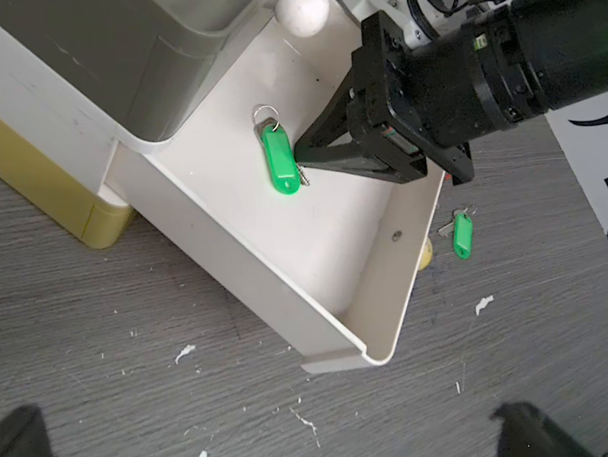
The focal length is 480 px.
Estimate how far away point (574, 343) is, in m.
0.516
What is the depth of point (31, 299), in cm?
29.2
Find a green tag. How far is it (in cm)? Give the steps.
Pixel: (274, 136)
Edges: (270, 124), (290, 193)
Size in the image = √((290 − 270)² + (193 − 124)²) = 72 px
Actual size ≈ 4.6 cm
Depth = focal length × actual size / size in the image = 480 × 4.6 / 72 = 30.7 cm
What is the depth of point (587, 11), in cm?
20.5
